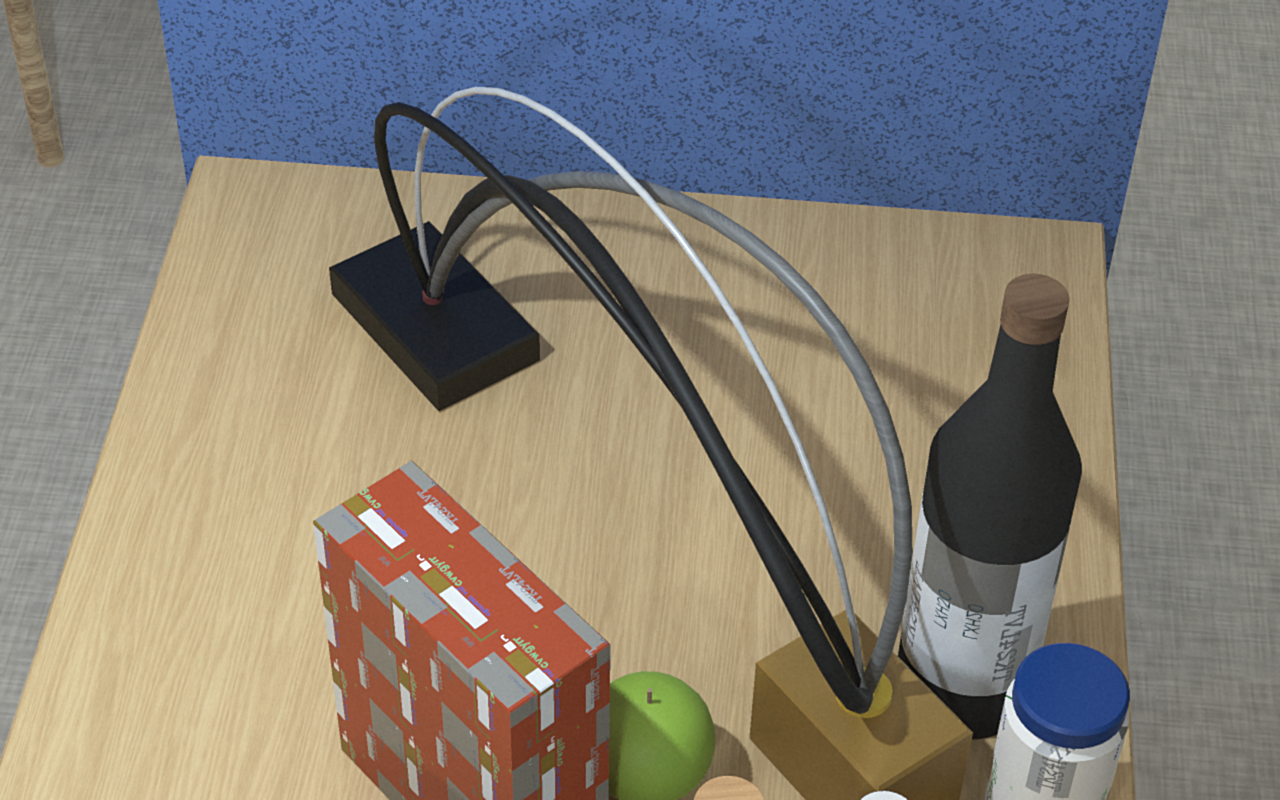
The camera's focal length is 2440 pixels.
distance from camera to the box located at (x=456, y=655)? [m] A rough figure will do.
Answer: Approximately 1.1 metres
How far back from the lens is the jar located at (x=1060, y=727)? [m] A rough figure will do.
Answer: Approximately 1.2 metres
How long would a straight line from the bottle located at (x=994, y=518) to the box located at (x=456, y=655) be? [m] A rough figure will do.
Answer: Approximately 0.3 metres
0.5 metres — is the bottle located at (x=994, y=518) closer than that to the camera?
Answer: No
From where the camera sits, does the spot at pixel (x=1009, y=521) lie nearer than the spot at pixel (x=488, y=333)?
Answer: Yes
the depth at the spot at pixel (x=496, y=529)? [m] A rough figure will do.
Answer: Approximately 1.4 metres
